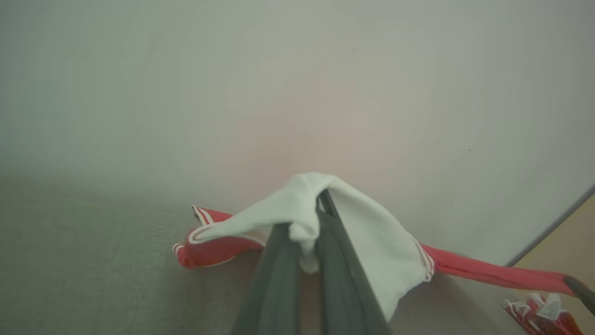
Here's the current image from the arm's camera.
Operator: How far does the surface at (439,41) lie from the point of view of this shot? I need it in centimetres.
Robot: Around 37.1 cm.
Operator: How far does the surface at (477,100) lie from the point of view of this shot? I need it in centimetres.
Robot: Around 45.4 cm.
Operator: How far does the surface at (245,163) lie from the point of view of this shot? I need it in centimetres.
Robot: Around 40.1 cm.
